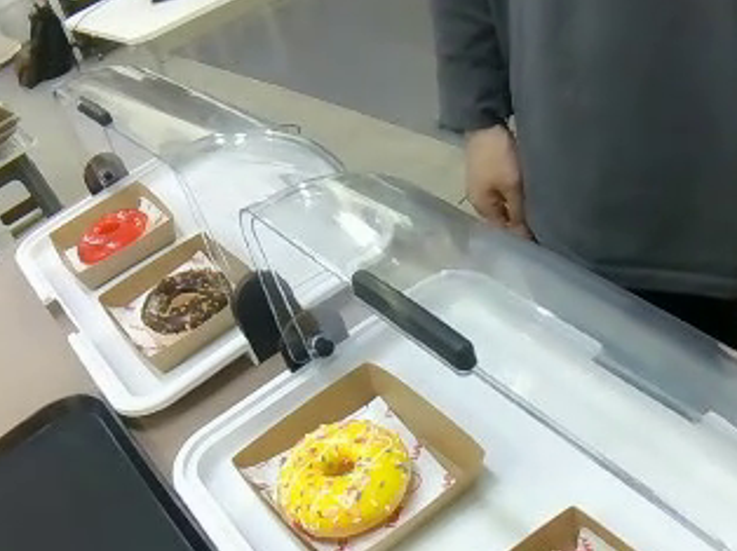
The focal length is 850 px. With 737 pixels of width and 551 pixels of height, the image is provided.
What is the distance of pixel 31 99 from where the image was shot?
13.885 feet

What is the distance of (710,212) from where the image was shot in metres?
0.64

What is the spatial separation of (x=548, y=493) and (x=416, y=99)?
2682 mm

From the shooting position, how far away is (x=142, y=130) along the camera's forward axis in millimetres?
732

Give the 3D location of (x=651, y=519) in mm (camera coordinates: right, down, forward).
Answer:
(174, 148, 486)

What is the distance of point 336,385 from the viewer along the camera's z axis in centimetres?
62.9

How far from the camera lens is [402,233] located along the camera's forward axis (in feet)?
1.78

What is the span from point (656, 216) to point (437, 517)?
31.1 centimetres

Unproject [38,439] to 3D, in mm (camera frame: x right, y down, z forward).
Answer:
(-307, 144, 735)

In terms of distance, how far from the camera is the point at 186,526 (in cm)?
59.7

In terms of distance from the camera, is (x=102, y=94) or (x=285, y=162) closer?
(x=285, y=162)

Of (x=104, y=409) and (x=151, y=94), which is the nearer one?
(x=104, y=409)

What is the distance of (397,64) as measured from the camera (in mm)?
3391

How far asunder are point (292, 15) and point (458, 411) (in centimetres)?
402.5

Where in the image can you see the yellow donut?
(343,479)

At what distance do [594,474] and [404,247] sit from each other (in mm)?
193

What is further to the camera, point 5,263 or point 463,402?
point 5,263

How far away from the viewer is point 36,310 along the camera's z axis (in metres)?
0.92
